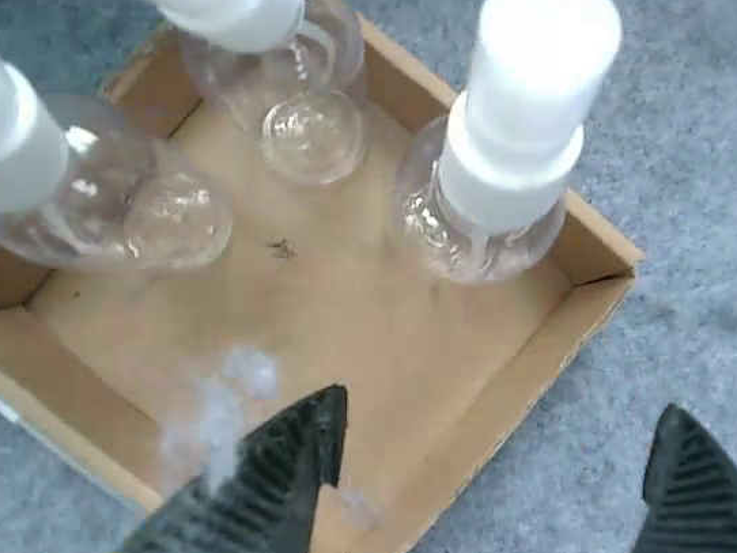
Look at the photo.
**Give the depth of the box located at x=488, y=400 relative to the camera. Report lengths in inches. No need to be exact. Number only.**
8

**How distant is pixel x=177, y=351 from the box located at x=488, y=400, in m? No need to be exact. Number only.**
0.11

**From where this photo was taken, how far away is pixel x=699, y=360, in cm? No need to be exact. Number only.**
22

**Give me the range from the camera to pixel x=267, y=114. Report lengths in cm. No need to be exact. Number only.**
15

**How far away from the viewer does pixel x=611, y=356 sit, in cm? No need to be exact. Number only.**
22

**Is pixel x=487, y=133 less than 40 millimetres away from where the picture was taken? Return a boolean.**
false

